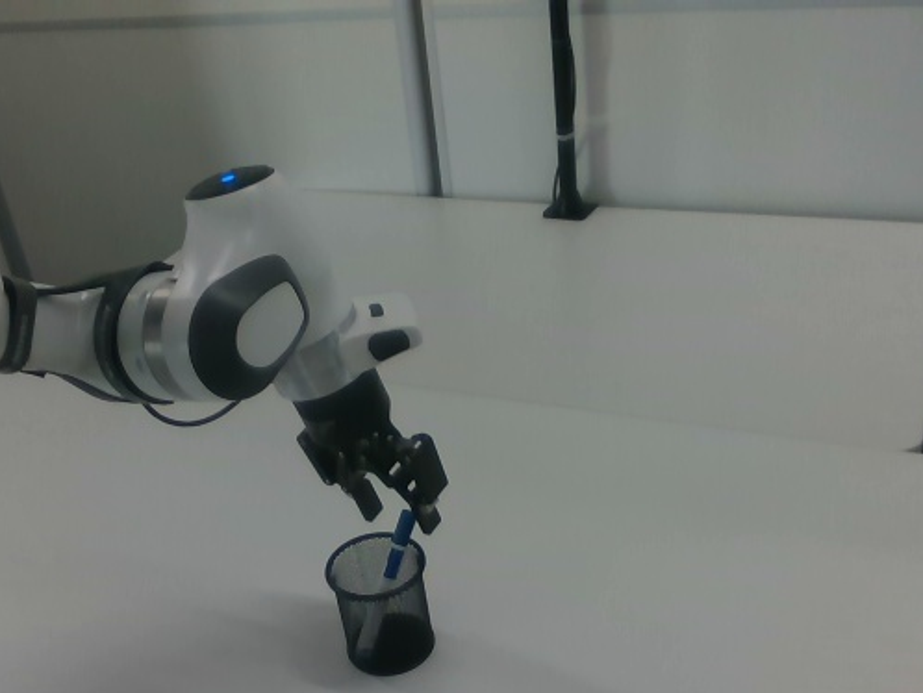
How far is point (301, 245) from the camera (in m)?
0.832
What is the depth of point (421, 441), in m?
0.926
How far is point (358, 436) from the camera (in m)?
0.922
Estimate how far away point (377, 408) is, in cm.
92.3
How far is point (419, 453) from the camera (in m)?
0.923
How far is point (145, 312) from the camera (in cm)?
78.8
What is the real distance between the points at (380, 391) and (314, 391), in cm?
6.8
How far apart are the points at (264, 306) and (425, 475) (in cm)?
22.3
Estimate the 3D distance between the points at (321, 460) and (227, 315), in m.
0.269
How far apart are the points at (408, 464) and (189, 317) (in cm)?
24.4
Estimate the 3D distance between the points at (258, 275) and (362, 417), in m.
0.172
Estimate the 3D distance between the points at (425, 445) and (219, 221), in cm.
25.3
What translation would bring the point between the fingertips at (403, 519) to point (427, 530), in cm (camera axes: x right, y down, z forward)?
2.1, 0.7, -3.4
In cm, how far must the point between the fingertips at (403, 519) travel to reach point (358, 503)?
4.3
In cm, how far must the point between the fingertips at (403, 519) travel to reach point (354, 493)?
5.0
